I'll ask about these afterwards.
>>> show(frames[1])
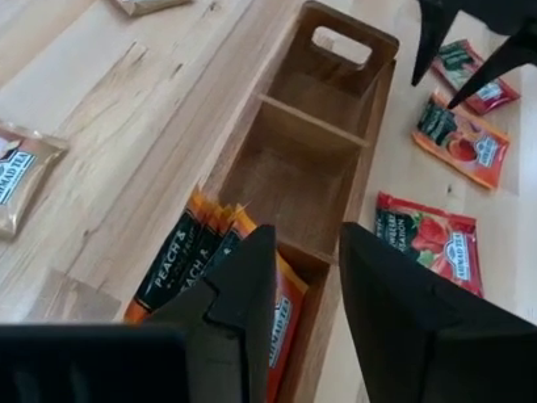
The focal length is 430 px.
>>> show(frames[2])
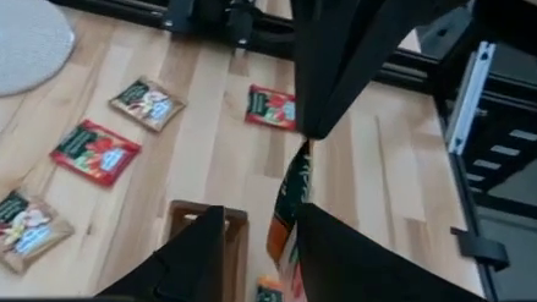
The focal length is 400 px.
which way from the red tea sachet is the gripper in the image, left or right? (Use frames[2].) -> right
